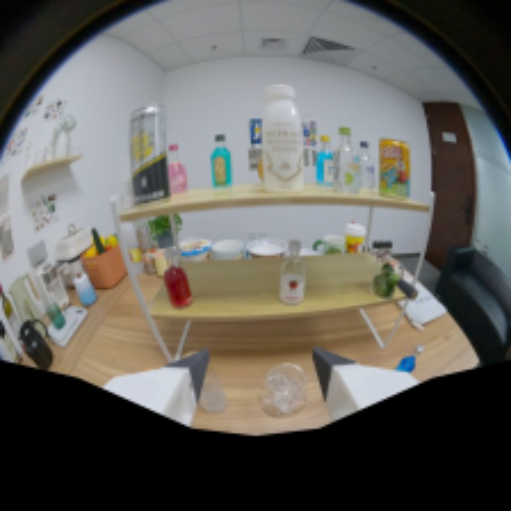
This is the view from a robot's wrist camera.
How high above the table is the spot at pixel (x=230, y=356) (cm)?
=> 0.0
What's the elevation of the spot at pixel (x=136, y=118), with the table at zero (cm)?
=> 45.9
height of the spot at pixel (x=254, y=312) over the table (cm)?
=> 16.1
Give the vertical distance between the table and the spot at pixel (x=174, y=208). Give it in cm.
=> 32.6
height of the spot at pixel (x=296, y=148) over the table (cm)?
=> 38.8
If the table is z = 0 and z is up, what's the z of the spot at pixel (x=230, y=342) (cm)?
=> 0.0
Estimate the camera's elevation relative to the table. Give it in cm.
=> 36.3
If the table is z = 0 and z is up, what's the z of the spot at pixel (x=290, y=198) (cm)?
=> 32.9
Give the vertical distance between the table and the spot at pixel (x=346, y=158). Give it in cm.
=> 38.1
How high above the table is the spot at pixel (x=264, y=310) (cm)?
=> 16.0
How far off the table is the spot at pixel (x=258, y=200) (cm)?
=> 32.7
